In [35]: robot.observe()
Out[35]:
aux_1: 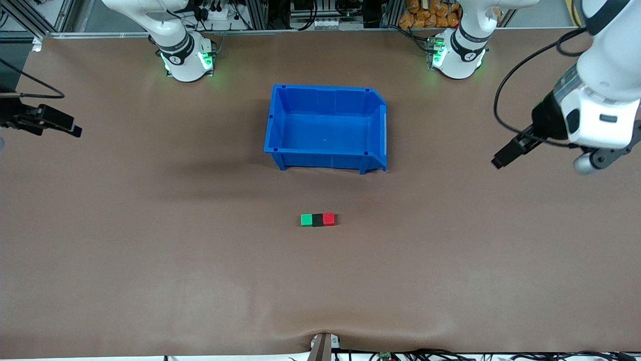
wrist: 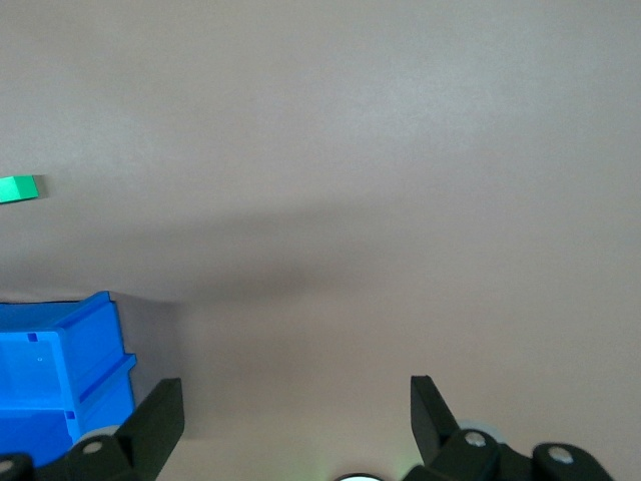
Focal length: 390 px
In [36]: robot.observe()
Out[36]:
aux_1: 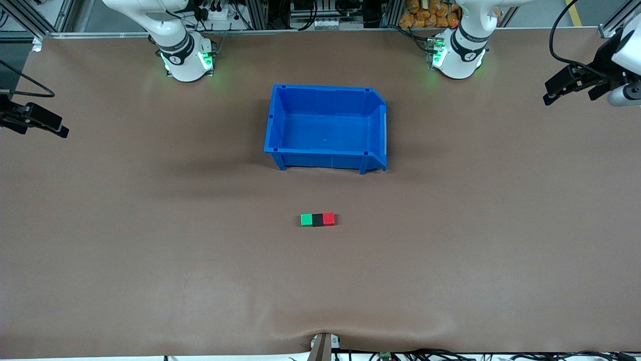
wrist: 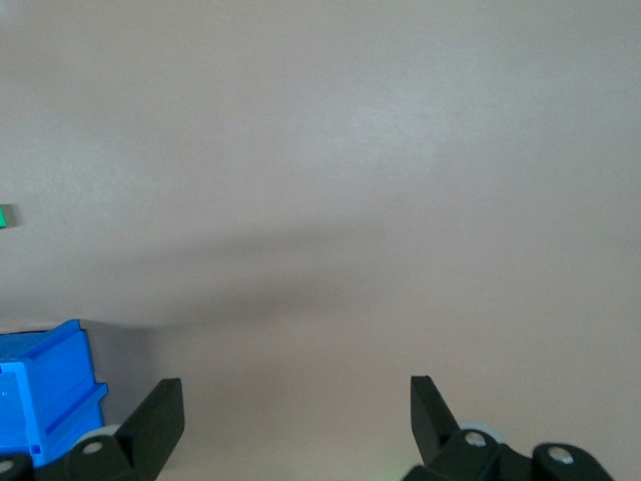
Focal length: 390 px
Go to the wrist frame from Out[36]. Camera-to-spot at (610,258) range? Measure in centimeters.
Somewhere near 58.8 centimetres.
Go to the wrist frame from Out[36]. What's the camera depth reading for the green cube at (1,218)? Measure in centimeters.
60.7 centimetres, roughly.
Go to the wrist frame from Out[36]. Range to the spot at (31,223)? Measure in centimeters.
The spot at (31,223) sits about 61.4 centimetres away.
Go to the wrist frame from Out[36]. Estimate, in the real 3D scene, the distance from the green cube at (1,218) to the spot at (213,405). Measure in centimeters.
Somewhere around 45.3 centimetres.
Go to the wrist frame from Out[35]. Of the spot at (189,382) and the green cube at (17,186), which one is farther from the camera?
My answer is the spot at (189,382).
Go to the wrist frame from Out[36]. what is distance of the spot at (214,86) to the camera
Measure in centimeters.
Depth: 56.6 centimetres.
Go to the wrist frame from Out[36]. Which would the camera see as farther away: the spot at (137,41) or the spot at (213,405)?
It's the spot at (213,405).
